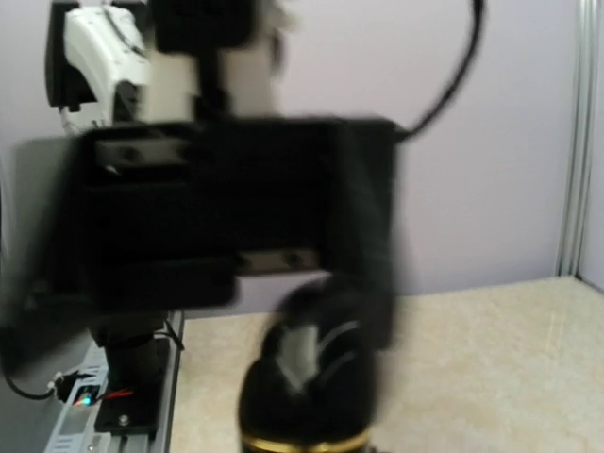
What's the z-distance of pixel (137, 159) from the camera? approximately 6.4 in
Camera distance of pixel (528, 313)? approximately 27.9 in
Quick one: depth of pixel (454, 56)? approximately 29.3 in
